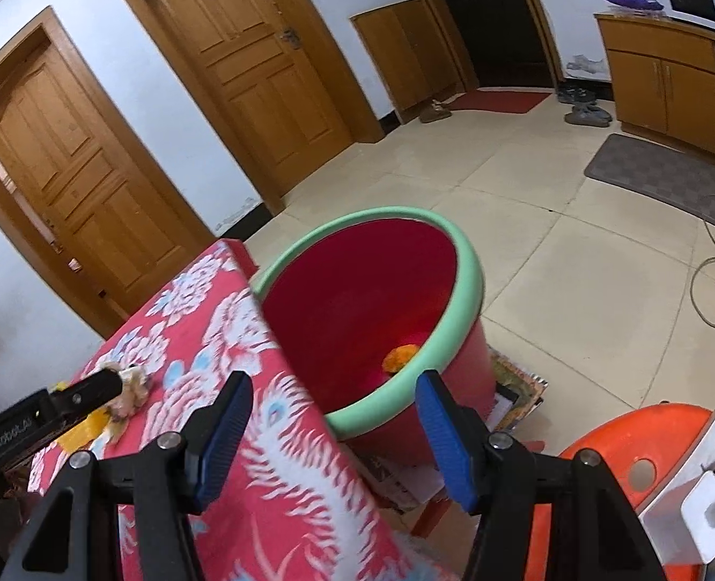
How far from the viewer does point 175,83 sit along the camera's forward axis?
4.323ft

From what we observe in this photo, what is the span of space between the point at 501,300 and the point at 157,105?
1.83 m

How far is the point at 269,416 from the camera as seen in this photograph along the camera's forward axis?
0.675 ft

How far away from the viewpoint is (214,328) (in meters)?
0.32

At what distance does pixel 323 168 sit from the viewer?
219.1cm

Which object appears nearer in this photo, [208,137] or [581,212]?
[581,212]

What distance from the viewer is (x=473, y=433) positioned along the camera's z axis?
81 millimetres

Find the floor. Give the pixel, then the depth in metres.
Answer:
(572,263), 0.808 metres

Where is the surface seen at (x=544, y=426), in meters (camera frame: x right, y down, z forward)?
(0.399, 0.282, 0.569)

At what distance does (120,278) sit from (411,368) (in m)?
2.29

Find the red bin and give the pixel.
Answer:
(359, 306)

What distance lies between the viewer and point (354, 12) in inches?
64.33

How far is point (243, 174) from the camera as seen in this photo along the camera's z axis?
69.25 inches

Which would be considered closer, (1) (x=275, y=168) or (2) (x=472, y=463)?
(2) (x=472, y=463)

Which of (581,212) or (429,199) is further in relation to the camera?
(429,199)

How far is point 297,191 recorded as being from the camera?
2093 mm

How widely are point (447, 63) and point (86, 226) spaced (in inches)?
113.91

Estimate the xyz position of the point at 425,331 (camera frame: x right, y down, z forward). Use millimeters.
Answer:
(100, 60, 475)

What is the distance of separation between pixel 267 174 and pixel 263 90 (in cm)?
58.2
